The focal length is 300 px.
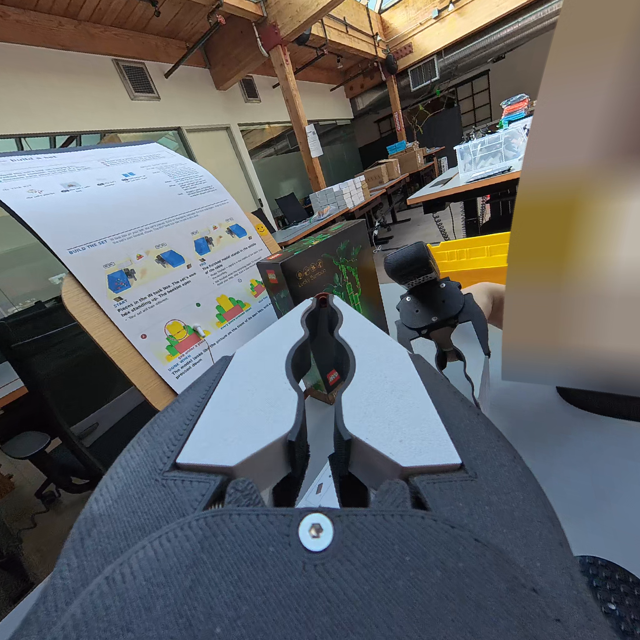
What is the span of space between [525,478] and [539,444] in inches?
14.37

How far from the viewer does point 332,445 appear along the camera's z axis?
43.1cm

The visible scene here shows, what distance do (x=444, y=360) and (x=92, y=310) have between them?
419mm

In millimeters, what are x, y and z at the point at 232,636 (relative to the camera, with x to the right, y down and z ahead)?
(-12, 43, 39)

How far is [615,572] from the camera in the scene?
0.738ft

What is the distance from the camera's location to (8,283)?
9.863 feet

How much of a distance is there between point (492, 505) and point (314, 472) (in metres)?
0.39

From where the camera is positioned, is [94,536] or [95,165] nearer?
[94,536]

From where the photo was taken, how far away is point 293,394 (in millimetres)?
81

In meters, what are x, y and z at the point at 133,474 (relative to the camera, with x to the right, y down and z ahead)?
(-0.039, 0.033, 0.063)

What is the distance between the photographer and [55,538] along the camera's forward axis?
1.44 metres

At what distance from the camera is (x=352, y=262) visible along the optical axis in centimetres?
49.1

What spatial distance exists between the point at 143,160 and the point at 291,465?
59.7 centimetres

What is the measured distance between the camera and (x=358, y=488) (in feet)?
1.18

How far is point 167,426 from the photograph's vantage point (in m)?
0.07

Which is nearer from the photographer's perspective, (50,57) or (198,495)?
(198,495)

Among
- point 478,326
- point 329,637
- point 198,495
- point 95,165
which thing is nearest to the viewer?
point 329,637

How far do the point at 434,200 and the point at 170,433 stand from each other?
1982 millimetres

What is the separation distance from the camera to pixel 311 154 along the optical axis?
459.8cm

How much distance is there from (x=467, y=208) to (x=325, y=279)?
1.59m

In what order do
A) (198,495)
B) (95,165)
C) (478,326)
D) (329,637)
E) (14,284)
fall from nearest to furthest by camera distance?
(329,637) → (198,495) → (478,326) → (95,165) → (14,284)

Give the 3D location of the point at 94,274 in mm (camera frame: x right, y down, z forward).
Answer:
(-273, -55, 368)

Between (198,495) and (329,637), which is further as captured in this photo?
(198,495)
